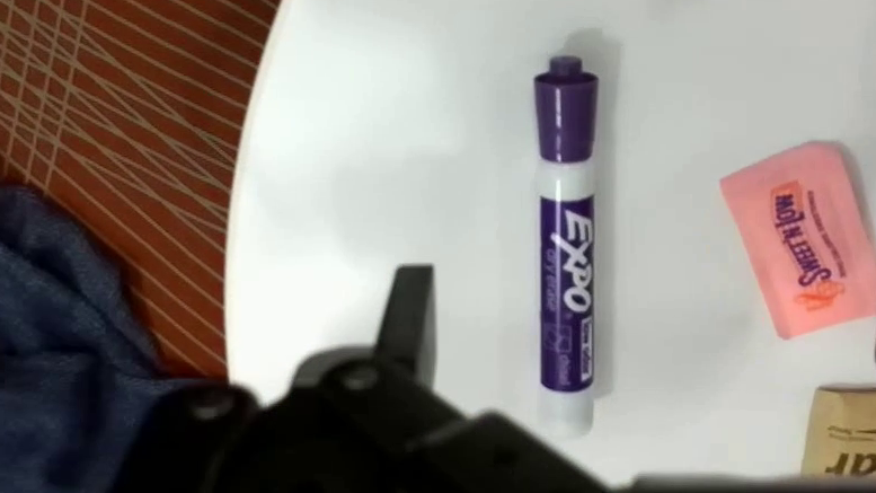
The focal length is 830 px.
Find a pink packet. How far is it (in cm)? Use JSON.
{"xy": [787, 195], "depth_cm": 25.0}
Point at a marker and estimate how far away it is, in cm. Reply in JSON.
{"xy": [566, 88], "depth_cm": 22.3}
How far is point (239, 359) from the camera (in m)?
0.267
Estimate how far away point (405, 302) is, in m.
0.138
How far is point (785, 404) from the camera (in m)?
0.280
